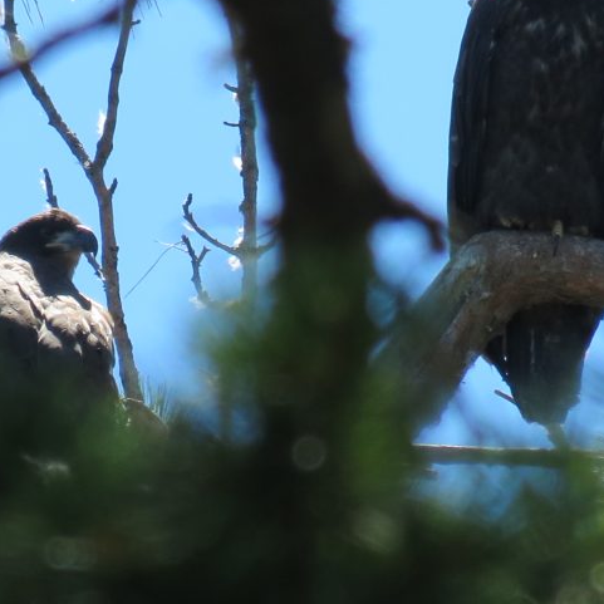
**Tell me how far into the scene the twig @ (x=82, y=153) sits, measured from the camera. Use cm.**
337.5 centimetres.

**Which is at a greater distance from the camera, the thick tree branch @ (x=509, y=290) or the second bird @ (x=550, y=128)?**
The second bird.

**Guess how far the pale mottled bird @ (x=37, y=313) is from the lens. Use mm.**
3746 millimetres.

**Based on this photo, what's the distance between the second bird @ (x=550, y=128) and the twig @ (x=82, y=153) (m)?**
0.800 metres.

